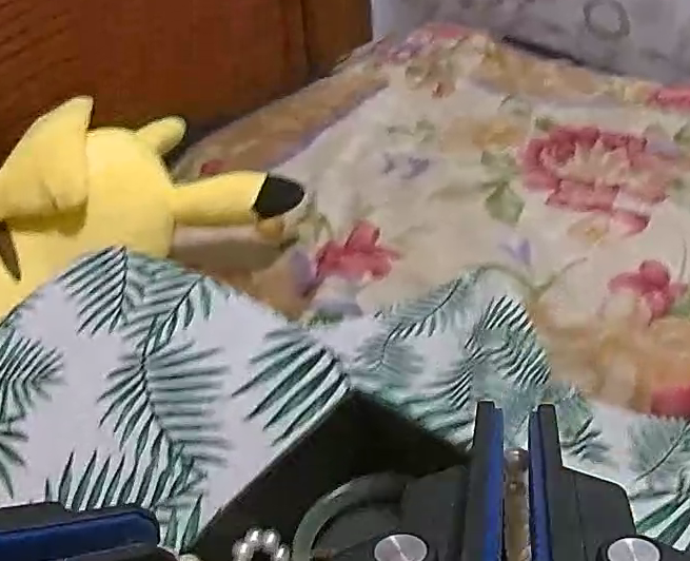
The range from the camera to pixel 188,385 is 34.9 centimeters.
Between pixel 126,390 and pixel 498,504, the one that comes first in depth is pixel 498,504.
The distance from the camera to pixel 219,134 is 106.4 centimeters.
The depth of pixel 229,219 is 78.1 centimeters.
The camera sees pixel 607,488 at a depth of 9.2 centimeters.
The camera sees pixel 406,25 at a depth of 228.3 centimeters.
